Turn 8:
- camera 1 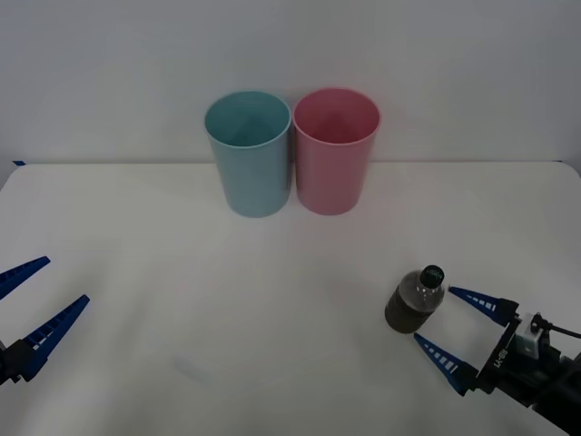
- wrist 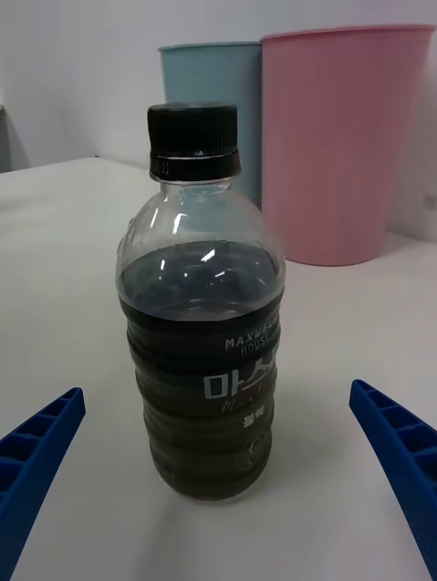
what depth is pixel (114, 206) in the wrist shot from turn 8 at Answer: 24.1 in.
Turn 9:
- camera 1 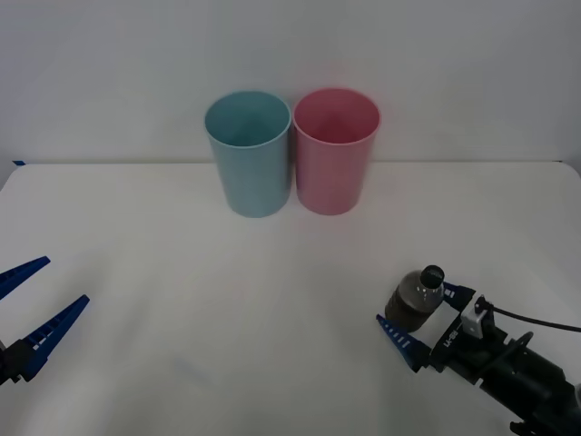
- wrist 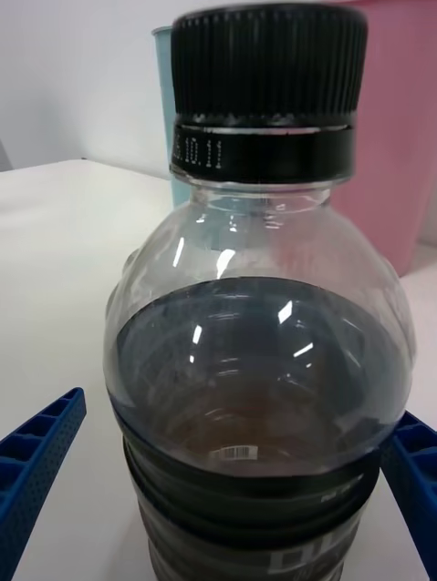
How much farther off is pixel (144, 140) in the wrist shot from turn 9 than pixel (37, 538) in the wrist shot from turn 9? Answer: 22.5 in.
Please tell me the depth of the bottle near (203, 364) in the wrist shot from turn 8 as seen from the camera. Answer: 5.2 in.
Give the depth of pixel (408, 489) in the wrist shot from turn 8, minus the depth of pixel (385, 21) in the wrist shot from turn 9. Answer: -5.6 in.
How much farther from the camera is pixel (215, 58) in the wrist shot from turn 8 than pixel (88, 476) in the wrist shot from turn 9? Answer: 8.3 in.
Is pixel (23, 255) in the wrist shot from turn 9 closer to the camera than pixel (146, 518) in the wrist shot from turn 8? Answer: No.
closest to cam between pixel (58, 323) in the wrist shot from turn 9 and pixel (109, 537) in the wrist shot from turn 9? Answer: Pixel (109, 537) in the wrist shot from turn 9.
